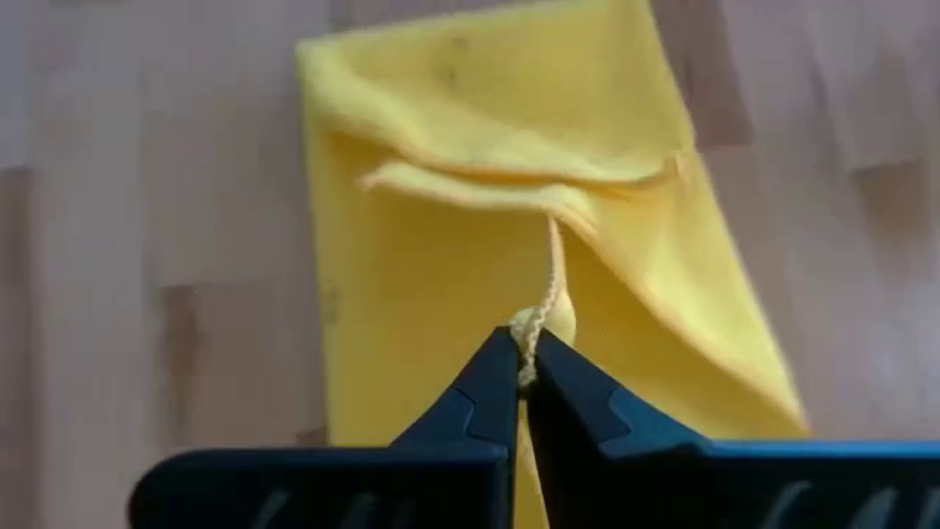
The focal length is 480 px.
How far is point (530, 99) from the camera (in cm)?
20.4
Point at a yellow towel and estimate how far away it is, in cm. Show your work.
Location: (504, 116)
Edge pixels: (317, 248), (720, 215)
Size in pixels = √((720 − 317)² + (248 − 215)²) = 404 px
True size ≈ 17.3 cm
Depth = focal length × true size / size in pixels = 480 × 17.3 / 404 = 20.6 cm
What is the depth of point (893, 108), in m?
0.230
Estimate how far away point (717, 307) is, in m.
0.201
